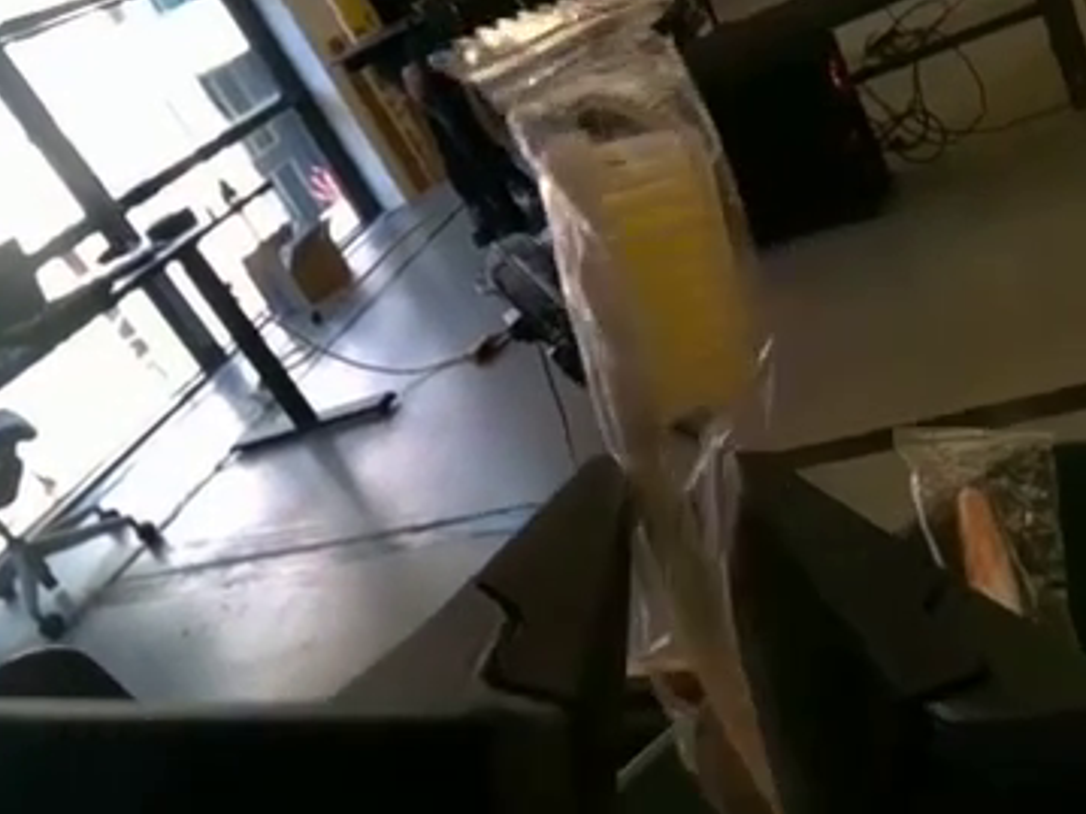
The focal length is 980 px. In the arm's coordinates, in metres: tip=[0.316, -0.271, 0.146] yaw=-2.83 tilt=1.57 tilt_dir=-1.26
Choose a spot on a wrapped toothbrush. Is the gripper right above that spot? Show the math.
Wrapped toothbrush: at (651, 295)
Going straight down, the gripper lands at: (692, 485)
Error right in the picture ~ 0.007 m (as if seen from straight overhead; perspective puts the point's pixel left of the landing spot)
Error up in the picture ~ -0.001 m
Picture right, in the arm's axes = (cos(yaw), sin(yaw)) = (cos(-2.83), sin(-2.83)) = (-0.952, -0.307)
Picture up, in the arm's axes = (-sin(yaw), cos(yaw)) = (0.307, -0.952)
Move = error right * picture right + error up * picture up = 0.007 * (-0.952, -0.307) + (-0.001) * (0.307, -0.952) = (-0.007, -0.001) m
Target = tip + move = (0.316, -0.271) + (-0.007, -0.001) = (0.309, -0.272) m
Length of the move = sqrt((-0.007)**2 + (-0.001)**2) = 0.007 m
Lined up (within 0.02 m)? 0.007 < 0.02, so yes
